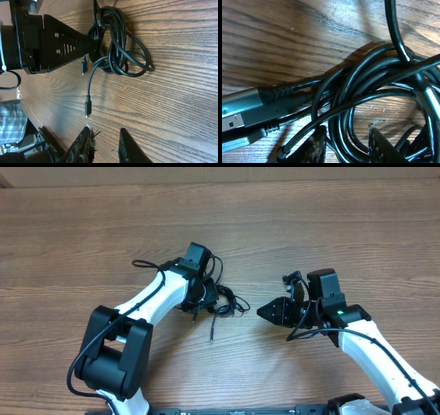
Prompt: Work out where to send the fingers, relative to themselves, to reach the grey USB plug seen at x=235, y=111. Report lengths in cm.
Response: 5.7 cm to the left, then 2.6 cm up, then 1.1 cm back

